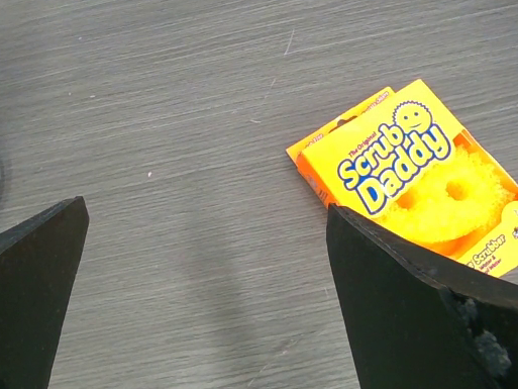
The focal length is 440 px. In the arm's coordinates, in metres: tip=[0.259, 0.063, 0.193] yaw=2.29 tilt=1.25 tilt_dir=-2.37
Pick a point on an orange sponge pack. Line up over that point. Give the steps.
Orange sponge pack: at (395, 163)
Spot straight below the gripper: (242, 277)
Offset right in the picture: about 0.107 m
Offset up in the picture: about 0.069 m
Picture right, in the arm's axes = (cos(yaw), sin(yaw)) = (cos(2.29), sin(2.29)) = (-0.659, 0.752)
Picture up, in the arm's axes = (-sin(yaw), cos(yaw)) = (-0.752, -0.659)
Move = offset right * picture right + offset up * picture up = 0.107 * (-0.659, 0.752) + 0.069 * (-0.752, -0.659) = (-0.122, 0.035) m
New position = tip + move = (0.259, 0.063) + (-0.122, 0.035) = (0.137, 0.098) m
Distance to move = sqrt((-0.122)^2 + 0.035^2) = 0.127 m
Lined up before the move (within 0.02 m)? 0.127 >= 0.02, so no
